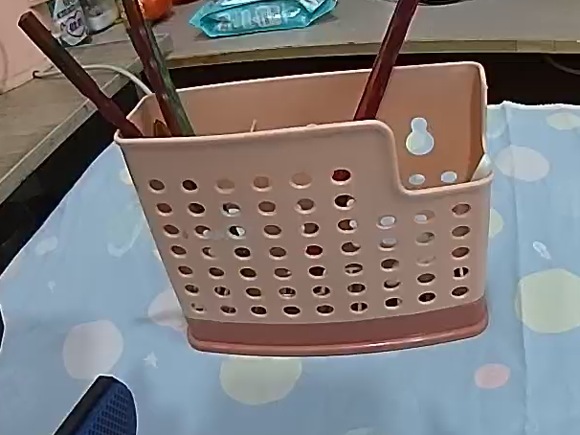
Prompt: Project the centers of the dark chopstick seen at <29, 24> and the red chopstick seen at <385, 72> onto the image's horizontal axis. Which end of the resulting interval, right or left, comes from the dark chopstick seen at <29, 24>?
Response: left

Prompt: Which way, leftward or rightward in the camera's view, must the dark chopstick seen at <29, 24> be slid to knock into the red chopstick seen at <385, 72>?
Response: rightward

